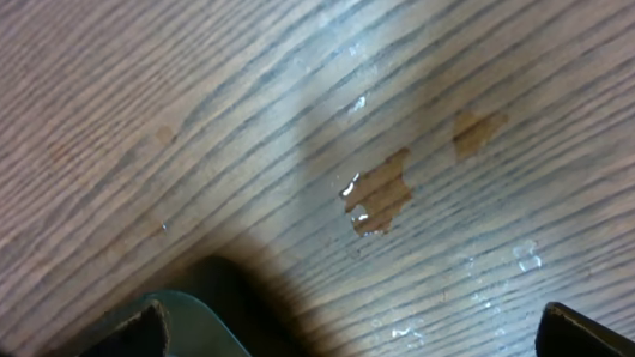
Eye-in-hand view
Question: Test item: indicate whether the wet brown spill @ (379, 189) is located left or right of the gripper.
Answer: right

Question: Along the approach direction, how far must the gripper still advance to reach the wet brown spill @ (379, 189)?
Answer: roughly 9.7 cm

